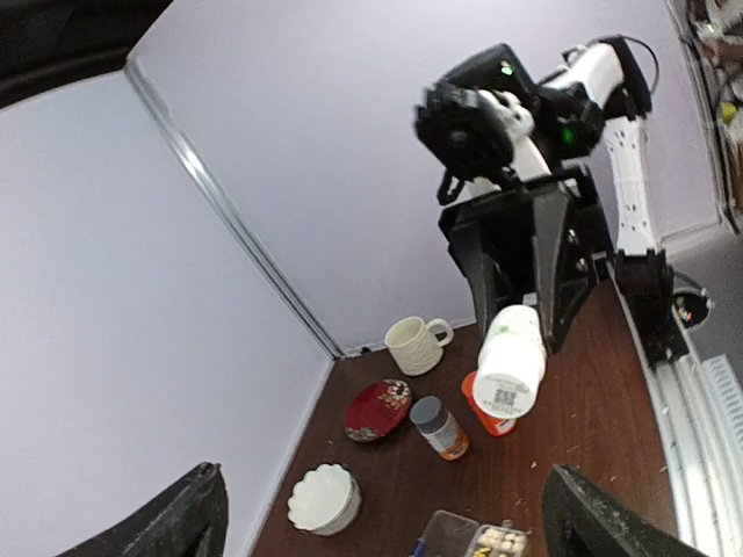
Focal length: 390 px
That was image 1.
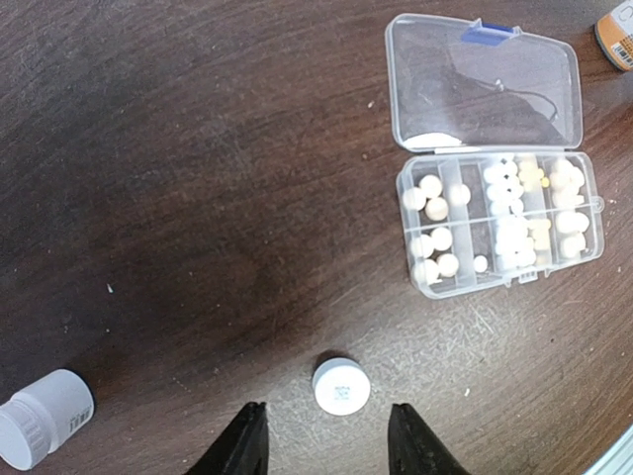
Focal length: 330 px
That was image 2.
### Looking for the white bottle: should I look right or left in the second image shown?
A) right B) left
B

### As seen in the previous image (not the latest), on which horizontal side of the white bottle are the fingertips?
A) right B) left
B

